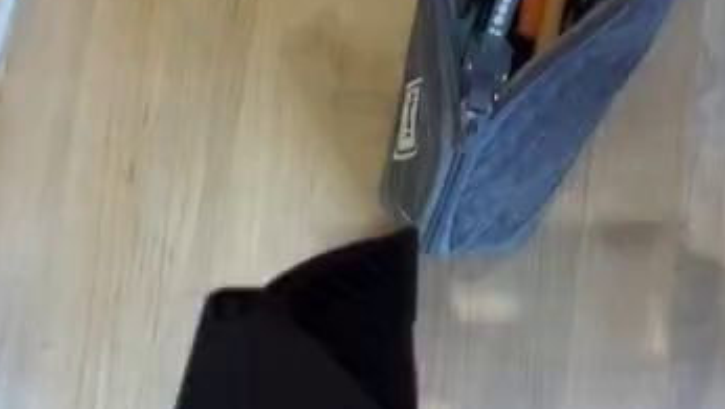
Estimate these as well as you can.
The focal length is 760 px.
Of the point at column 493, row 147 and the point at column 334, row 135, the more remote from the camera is the point at column 334, row 135.
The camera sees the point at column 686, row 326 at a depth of 35.6 cm.
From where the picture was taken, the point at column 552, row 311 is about 36.9 cm away.
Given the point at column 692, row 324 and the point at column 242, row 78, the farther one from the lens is the point at column 242, row 78.
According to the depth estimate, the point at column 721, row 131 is 36.3 cm from the camera.
